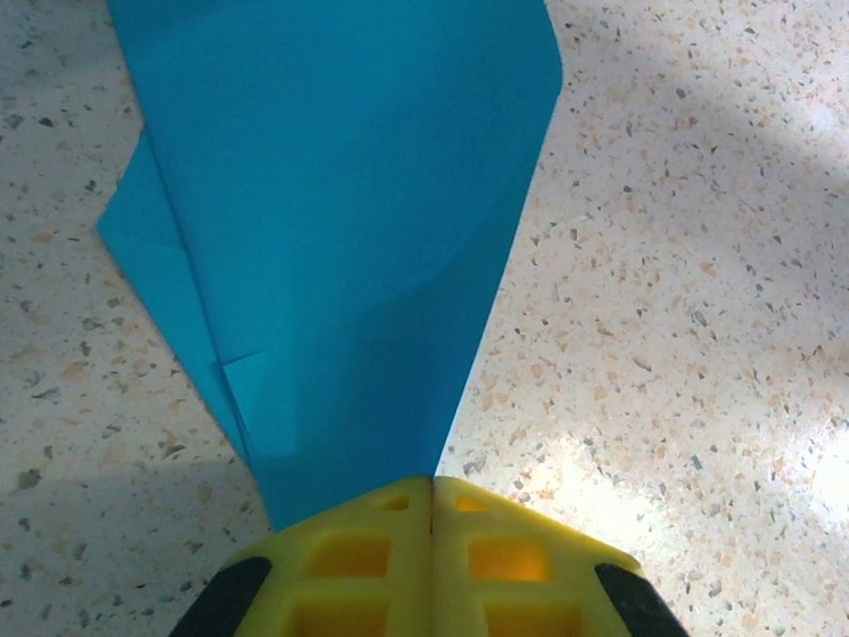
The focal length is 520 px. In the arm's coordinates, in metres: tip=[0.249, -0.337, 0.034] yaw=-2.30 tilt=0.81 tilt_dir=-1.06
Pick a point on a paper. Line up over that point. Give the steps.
Paper: at (345, 239)
Going straight down, the gripper lands at: (399, 499)
Gap right in the picture ≈ -0.016 m
Gap up in the picture ≈ 0.058 m
Picture right, in the arm's axes = (cos(yaw), sin(yaw)) = (cos(-2.30), sin(-2.30)) = (-0.666, -0.746)
Picture up, in the arm's axes = (-sin(yaw), cos(yaw)) = (0.746, -0.666)
Move = gap right × picture right + gap up × picture up = -0.016 × (-0.666, -0.746) + 0.058 × (0.746, -0.666) = (0.054, -0.027) m
New position = tip + move = (0.249, -0.337) + (0.054, -0.027) = (0.303, -0.364) m
Length of the move = √(0.054² + (-0.027)²) = 0.060 m
Already lined up (within 0.02 m)? 0.060 ≥ 0.02, so no
